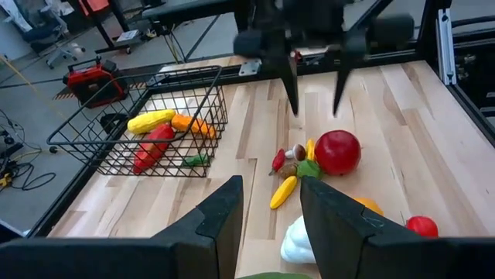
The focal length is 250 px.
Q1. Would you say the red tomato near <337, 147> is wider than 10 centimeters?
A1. no

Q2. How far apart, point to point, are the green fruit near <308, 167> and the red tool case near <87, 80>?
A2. 282.0 centimeters

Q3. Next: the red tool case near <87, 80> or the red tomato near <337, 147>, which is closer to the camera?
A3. the red tomato

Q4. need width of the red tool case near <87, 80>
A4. 53.0 centimeters

